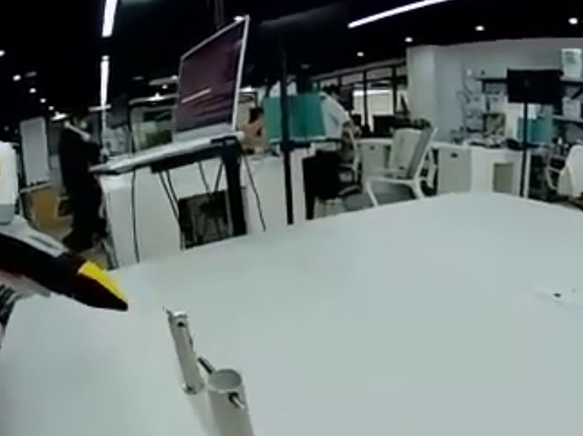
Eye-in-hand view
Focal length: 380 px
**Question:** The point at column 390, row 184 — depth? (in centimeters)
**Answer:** ~227.1 centimeters.

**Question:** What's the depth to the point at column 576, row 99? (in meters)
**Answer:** ~4.167 meters.

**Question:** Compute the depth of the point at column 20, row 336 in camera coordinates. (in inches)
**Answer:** ~14.3 inches.

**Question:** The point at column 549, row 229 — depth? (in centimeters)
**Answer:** ~62.8 centimeters.

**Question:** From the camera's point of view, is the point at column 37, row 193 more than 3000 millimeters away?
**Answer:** Yes.

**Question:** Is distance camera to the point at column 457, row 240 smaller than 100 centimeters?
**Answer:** Yes.

